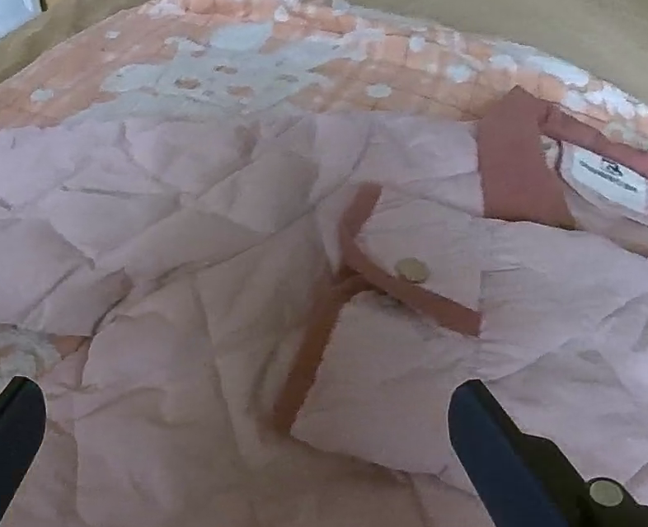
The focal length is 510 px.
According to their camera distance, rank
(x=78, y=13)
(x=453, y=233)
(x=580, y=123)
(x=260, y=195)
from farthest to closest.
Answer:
(x=78, y=13)
(x=580, y=123)
(x=260, y=195)
(x=453, y=233)

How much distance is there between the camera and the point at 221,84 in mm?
424

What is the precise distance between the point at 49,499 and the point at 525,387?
0.684ft

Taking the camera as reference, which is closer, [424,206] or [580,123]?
[424,206]

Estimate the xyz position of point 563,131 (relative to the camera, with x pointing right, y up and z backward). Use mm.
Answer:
(200, 104, -373)

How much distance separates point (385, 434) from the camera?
202 millimetres

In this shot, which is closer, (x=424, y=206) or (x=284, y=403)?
(x=284, y=403)

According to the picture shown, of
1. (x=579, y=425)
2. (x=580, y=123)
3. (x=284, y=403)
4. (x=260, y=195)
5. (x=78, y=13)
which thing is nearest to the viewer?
(x=579, y=425)

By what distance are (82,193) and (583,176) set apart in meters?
0.35

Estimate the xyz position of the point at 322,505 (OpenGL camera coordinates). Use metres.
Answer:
(0.002, -0.100, -0.194)

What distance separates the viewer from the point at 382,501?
0.20 meters

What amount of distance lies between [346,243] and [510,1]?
0.64m

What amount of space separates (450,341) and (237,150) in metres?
0.18

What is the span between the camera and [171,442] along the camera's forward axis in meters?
0.20

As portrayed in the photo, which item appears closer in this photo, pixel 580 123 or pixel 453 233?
pixel 453 233

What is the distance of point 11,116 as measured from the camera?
37.5 cm

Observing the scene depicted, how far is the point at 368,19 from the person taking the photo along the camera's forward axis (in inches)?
19.02

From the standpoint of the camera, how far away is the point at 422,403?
0.669 ft

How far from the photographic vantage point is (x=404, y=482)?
204 millimetres

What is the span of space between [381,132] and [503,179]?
0.301 ft

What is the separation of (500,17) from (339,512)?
25.66 inches

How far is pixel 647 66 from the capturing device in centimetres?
58.7

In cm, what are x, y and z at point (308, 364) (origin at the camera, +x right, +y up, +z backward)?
(-0.6, -4.6, -23.0)
